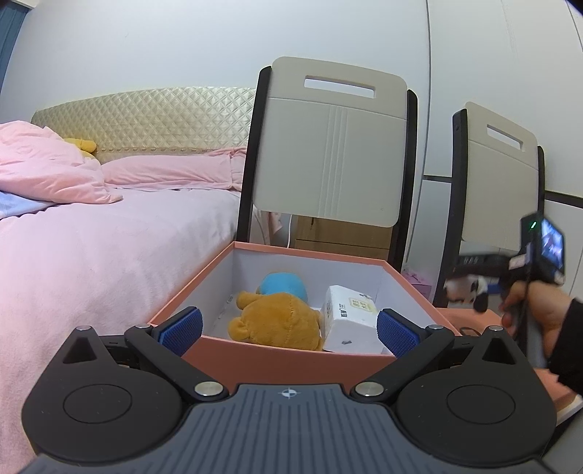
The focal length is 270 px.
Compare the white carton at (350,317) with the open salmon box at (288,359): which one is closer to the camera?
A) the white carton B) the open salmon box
B)

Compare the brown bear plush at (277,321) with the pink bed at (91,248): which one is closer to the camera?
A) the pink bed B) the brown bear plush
A)

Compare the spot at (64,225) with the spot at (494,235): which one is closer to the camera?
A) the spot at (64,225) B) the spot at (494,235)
A)

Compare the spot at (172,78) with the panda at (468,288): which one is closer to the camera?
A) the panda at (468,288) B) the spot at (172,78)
A)

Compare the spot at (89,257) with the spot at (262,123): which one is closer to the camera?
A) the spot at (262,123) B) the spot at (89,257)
B)

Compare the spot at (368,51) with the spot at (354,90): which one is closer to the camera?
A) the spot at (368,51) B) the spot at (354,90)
B)

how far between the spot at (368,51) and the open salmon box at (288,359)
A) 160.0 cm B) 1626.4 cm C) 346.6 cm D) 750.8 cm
A)

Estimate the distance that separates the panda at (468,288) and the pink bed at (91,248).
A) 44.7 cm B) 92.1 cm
A)

